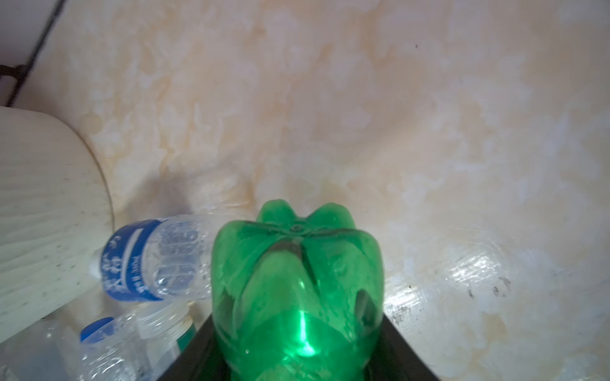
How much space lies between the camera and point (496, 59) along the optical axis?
0.13 m

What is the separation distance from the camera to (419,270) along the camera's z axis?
0.523ft

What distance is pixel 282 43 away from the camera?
16.6 cm

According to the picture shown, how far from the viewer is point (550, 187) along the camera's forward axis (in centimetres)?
13.2

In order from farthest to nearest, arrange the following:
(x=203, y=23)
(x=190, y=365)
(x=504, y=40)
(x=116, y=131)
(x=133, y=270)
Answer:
(x=116, y=131) → (x=203, y=23) → (x=133, y=270) → (x=504, y=40) → (x=190, y=365)

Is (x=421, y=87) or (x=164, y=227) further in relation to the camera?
(x=164, y=227)

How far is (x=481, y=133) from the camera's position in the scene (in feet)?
0.45

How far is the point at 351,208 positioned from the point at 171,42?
21.0cm

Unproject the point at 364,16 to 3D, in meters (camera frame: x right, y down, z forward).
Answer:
(0.047, -0.106, 0.147)

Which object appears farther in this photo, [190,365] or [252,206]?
[252,206]

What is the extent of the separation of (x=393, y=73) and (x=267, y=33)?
0.10 metres

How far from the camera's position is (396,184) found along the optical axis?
0.512 ft

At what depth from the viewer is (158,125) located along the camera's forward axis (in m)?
0.21

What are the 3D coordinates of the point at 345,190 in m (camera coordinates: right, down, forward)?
(0.039, 0.007, 0.167)

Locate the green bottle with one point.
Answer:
(297, 298)

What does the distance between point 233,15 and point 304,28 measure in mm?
61

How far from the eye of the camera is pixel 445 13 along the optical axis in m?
0.14

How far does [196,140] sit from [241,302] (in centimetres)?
17.2
